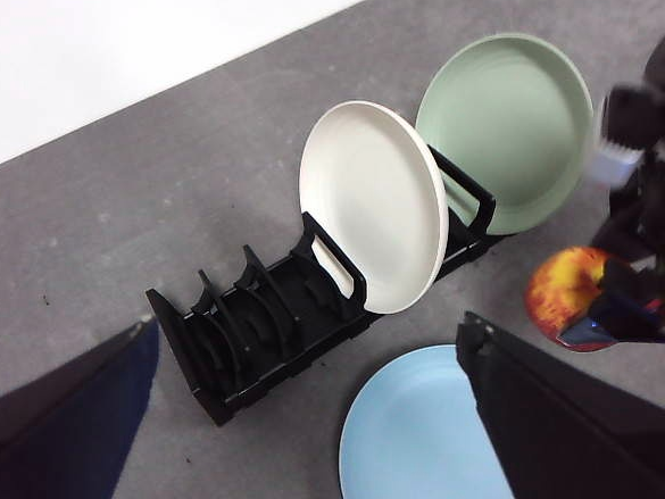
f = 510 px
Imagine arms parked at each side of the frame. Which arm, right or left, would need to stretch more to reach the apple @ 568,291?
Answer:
left
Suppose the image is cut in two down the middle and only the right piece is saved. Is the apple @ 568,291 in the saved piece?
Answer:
yes
